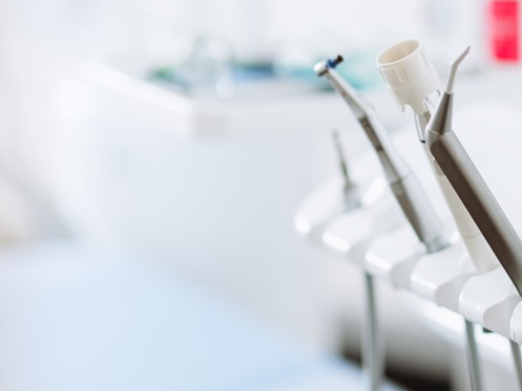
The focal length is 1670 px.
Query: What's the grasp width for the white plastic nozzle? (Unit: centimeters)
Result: around 3.1 centimeters
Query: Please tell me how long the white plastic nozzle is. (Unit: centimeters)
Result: around 4.7 centimeters
